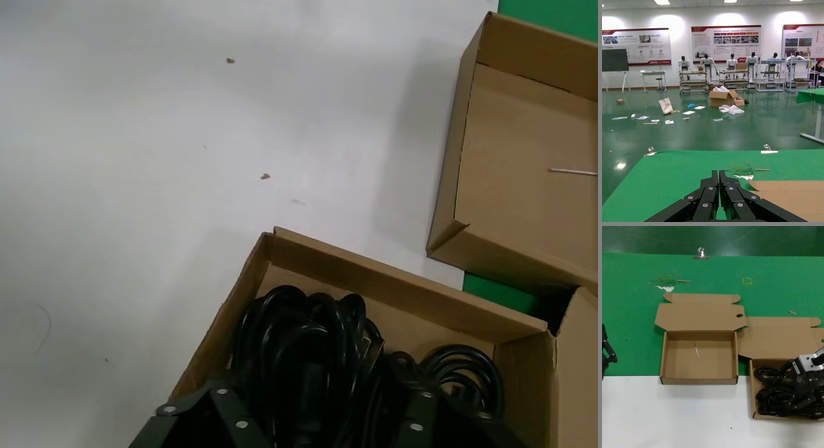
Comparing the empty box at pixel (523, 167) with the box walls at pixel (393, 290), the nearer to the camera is the box walls.
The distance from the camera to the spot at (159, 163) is 30.3 cm.
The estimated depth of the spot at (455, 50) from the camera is 39.2 cm.
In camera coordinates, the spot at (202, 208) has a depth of 28.8 cm.
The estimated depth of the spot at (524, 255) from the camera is 23.8 cm.
